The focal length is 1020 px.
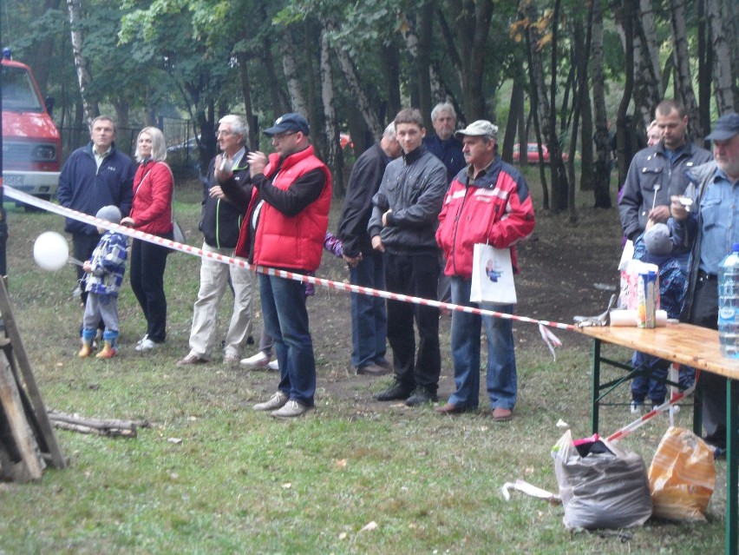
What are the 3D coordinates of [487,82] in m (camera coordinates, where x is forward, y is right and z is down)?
(26.69, 3.06, -5.06)

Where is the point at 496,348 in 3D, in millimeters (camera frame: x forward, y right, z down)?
(7332, 909, 509)

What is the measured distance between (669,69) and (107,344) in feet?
66.6

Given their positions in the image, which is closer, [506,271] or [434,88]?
[506,271]

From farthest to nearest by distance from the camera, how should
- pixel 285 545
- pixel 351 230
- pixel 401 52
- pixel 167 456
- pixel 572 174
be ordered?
1. pixel 401 52
2. pixel 572 174
3. pixel 351 230
4. pixel 167 456
5. pixel 285 545

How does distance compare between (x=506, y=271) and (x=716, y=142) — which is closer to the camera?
(x=716, y=142)

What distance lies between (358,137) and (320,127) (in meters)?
1.44

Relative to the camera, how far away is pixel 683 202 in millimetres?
5664

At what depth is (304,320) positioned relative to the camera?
7.50 metres

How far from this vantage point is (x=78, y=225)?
9945 millimetres

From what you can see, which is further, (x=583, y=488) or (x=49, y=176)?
(x=49, y=176)

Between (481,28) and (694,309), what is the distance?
10114mm

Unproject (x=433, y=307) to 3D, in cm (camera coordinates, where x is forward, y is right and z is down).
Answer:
(769, 48, 23)

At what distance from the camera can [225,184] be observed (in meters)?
7.95

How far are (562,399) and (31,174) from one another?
46.3ft

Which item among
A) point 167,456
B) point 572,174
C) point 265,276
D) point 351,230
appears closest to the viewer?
point 167,456

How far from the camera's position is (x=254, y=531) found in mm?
4969

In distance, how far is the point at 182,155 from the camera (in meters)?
34.7

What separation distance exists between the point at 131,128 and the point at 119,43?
472 inches

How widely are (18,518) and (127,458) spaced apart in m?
1.23

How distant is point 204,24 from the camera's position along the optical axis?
2106 centimetres

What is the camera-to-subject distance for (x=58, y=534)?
4.69m

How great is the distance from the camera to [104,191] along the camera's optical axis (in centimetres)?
1006
